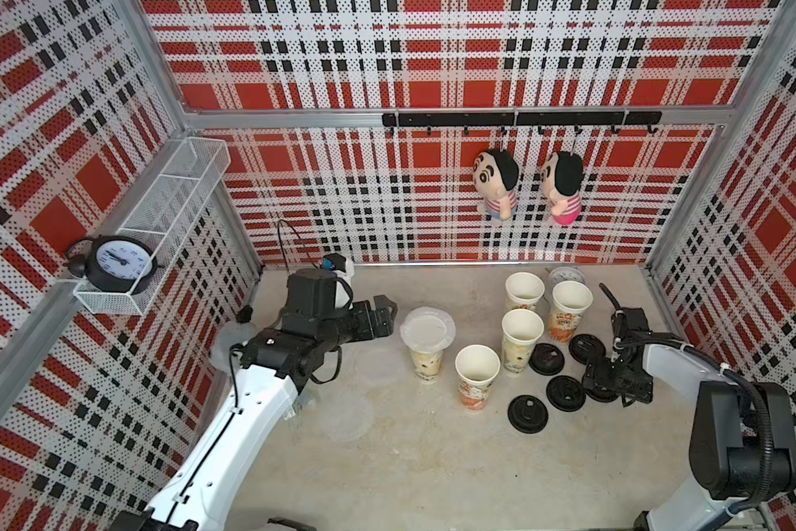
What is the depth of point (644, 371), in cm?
68.9
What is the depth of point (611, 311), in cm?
111.3
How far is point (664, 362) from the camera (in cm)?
63.9
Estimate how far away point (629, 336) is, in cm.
73.5
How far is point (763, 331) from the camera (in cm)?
86.5
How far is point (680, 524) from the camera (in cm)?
58.2
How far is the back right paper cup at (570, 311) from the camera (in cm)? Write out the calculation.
Endpoints: (567, 342), (574, 280)
Physical span: about 15.2 cm
Apparent span = sqrt((574 - 567)^2 + (342 - 280)^2) = 62 px
Focal length: about 420 px
Distance from the camera = focal length * physical span / apparent span = 420 * 15.2 / 62 = 103.0 cm
